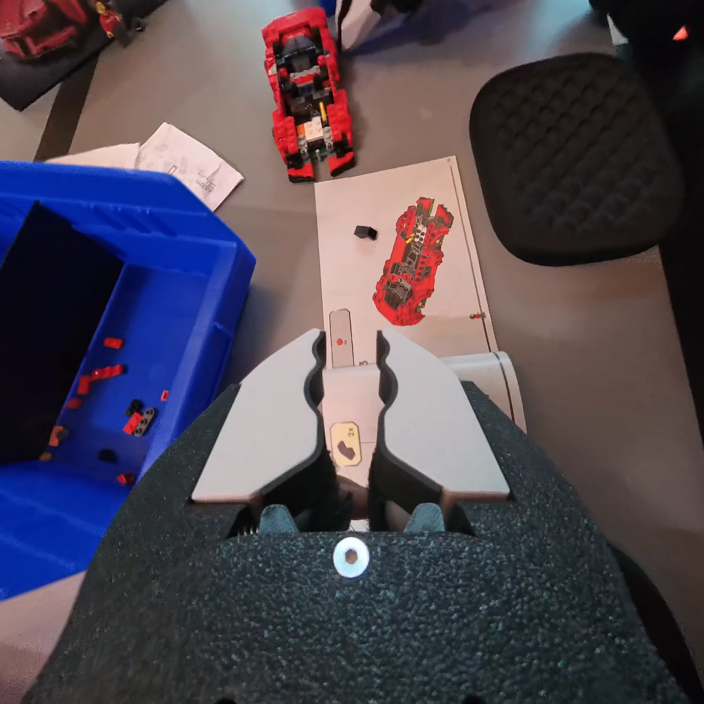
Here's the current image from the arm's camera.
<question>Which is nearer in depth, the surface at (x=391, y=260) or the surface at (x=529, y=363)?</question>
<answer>the surface at (x=529, y=363)</answer>
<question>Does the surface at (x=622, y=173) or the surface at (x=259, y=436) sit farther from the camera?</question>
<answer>the surface at (x=622, y=173)</answer>
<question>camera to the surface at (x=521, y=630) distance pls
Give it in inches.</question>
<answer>1.6 in</answer>
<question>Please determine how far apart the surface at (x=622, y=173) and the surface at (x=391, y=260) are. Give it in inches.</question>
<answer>6.8 in</answer>
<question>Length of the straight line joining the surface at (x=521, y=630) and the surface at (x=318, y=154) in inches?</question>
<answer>12.9 in</answer>
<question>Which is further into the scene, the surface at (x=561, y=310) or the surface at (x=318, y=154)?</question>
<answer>the surface at (x=318, y=154)</answer>
